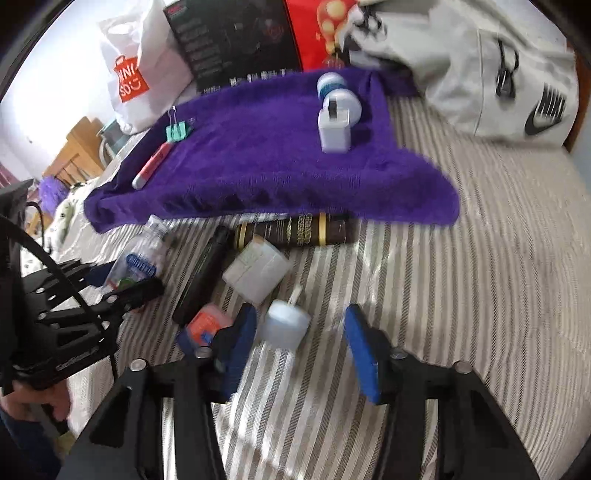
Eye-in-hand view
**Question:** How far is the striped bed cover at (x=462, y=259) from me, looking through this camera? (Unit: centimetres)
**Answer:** Around 12.3 centimetres.

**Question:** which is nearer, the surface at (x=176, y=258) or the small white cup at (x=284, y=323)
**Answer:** Looks like the small white cup at (x=284, y=323).

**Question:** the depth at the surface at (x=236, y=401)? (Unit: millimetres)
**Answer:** Its depth is about 110 millimetres.

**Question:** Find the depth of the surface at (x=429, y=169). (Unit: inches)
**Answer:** 4.5 inches, roughly.

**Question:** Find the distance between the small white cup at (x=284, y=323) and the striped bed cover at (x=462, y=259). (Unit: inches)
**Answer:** Estimated: 4.7 inches.

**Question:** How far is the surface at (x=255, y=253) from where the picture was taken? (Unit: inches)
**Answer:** Maybe 4.9 inches.

